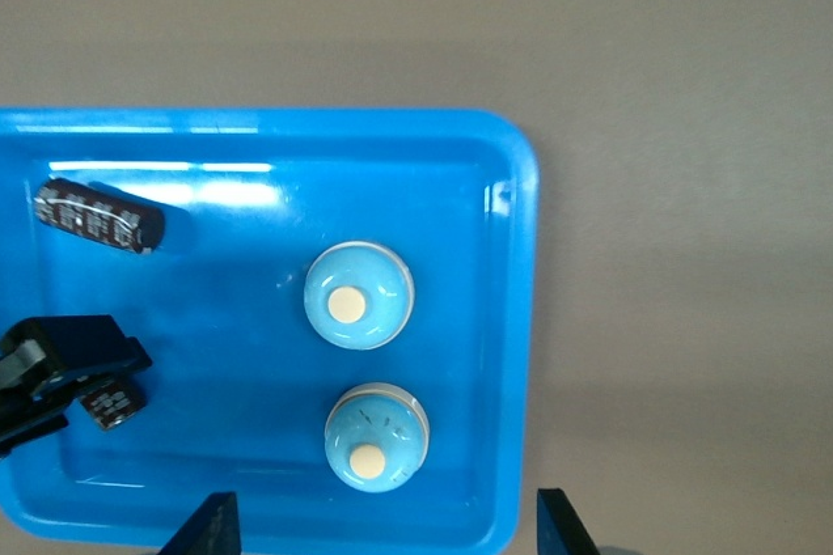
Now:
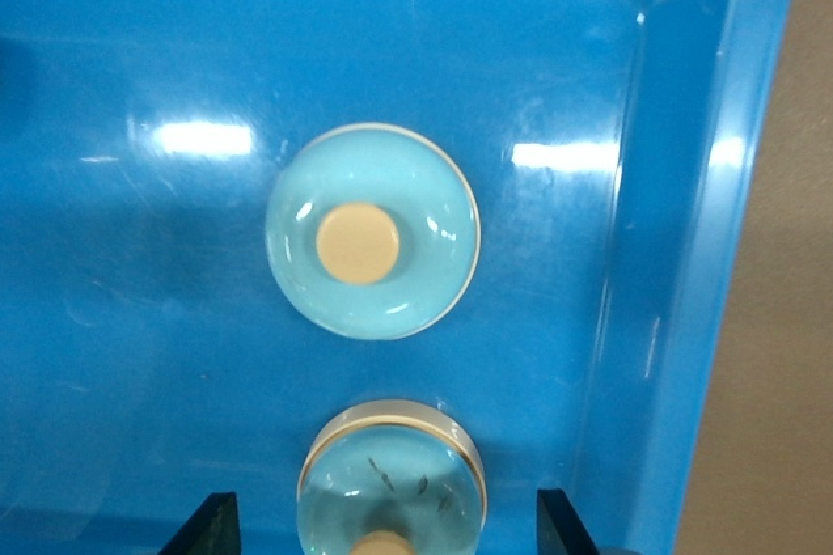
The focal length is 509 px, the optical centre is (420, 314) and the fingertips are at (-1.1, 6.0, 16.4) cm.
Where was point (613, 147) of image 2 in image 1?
[478, 240]
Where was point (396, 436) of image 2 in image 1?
[373, 399]
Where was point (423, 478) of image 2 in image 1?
[387, 418]
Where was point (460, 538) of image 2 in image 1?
[409, 448]
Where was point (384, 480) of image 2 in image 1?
[367, 420]
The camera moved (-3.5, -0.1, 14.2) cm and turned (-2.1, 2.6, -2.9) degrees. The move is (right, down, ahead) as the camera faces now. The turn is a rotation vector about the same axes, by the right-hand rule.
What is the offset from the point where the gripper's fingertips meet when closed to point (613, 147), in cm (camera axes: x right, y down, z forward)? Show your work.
Same point in image 1: (478, 240)
Lens distortion: small
Without the rotation = (478, 240) rotated by (2.1, -2.6, 2.9) degrees = (459, 224)
Parallax in x = 459 - 613 = -154 px
Pixels from centre = 459 - 420 = 39 px
Depth = (focal length * move right - pixels from centre * move ahead) / parallax = (509 * (-3.5) - 39 * 14.2) / (-154) = (-1781.5 - 553.8) / (-154) = -2335.3 / (-154) = 15.2 cm
Right of the camera = (x - centre x) * depth / focal length = (613 - 420) * 15.2 / 509 = 5.8 cm
Down from the camera = (y - centre y) * depth / focal length = (147 - 314) * 15.2 / 509 = -5.0 cm
Offset = (right, down, depth) - fingertips = (5.8, -5.0, 15.2) - (-1.1, 6.0, 16.4) = (6.9, -11.0, -1.2) cm
Between the fingers? no
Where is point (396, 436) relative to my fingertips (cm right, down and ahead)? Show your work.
Same point in image 1: (373, 399)
Lens distortion: small
Without the rotation = (373, 399) rotated by (2.1, -2.6, 2.9) degrees = (346, 377)
Parallax in y = 377 - 436 = -59 px
Pixels from centre = 377 - 314 = 63 px
Depth = (focal length * move down - pixels from centre * move ahead) / parallax = (509 * (-0.1) - 63 * 14.2) / (-59) = (-50.9 - 894.6) / (-59) = -945.5 / (-59) = 16.0 cm
Right of the camera = (x - centre x) * depth / focal length = (396 - 420) * 16.0 / 509 = -0.8 cm
Down from the camera = (y - centre y) * depth / focal length = (436 - 314) * 16.0 / 509 = 3.8 cm
Offset = (right, down, depth) - fingertips = (-0.8, 3.8, 16.0) - (-1.1, 6.0, 16.4) = (0.3, -2.2, -0.4) cm
Between the fingers? no
